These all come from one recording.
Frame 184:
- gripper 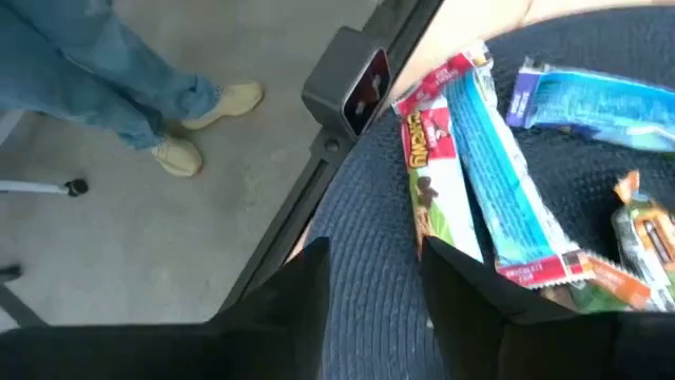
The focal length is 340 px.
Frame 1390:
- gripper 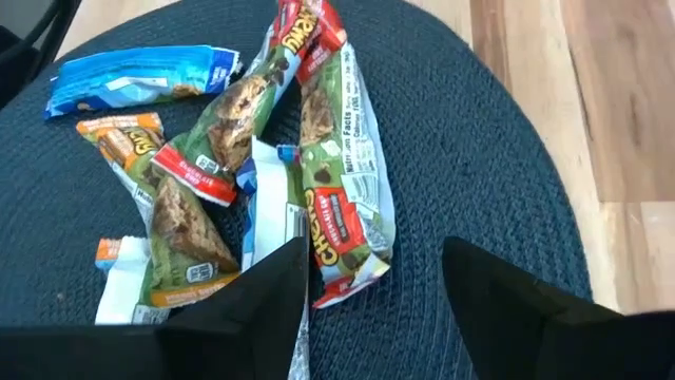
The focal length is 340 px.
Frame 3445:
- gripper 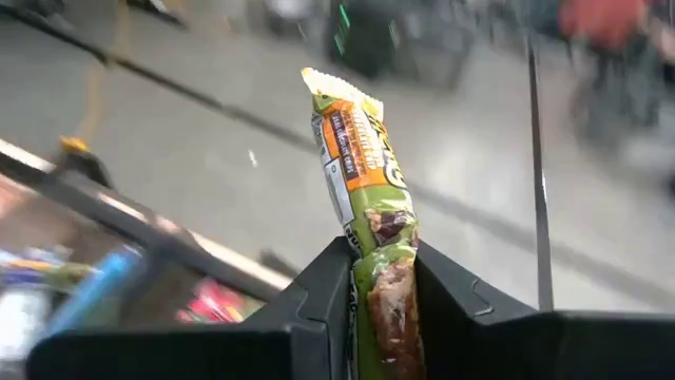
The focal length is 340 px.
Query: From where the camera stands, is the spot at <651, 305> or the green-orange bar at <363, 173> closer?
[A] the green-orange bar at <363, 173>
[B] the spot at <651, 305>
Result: [A] the green-orange bar at <363, 173>
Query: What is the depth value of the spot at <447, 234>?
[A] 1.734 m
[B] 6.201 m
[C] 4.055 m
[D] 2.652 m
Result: [A] 1.734 m
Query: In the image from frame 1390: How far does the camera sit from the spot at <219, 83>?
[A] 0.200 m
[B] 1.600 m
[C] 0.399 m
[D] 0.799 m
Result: [A] 0.200 m
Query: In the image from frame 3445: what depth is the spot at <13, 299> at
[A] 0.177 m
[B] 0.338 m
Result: [B] 0.338 m
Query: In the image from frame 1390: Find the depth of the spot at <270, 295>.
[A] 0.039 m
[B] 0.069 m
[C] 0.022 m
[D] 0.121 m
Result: [B] 0.069 m
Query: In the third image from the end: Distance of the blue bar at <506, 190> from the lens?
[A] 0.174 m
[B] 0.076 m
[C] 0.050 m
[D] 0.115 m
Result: [A] 0.174 m
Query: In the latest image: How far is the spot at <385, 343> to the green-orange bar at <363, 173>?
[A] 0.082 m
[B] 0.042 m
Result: [B] 0.042 m
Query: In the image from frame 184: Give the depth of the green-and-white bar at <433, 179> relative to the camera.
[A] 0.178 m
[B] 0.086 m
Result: [A] 0.178 m
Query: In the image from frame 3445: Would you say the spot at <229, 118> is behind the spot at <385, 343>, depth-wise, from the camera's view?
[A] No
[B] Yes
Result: [B] Yes
